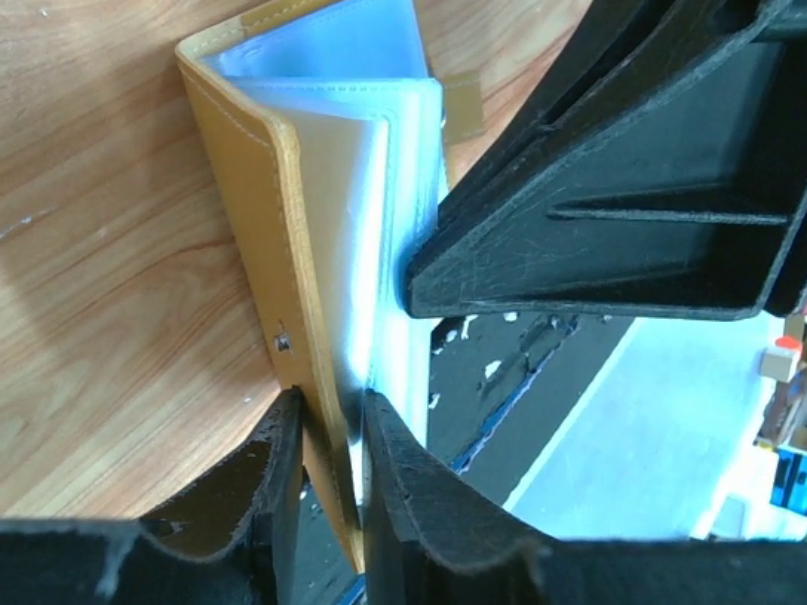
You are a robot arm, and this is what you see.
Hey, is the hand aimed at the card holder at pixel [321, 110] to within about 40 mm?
no

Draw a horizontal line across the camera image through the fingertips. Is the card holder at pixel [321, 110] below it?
no

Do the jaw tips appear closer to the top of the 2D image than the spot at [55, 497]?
yes

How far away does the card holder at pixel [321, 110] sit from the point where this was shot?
around 125 mm

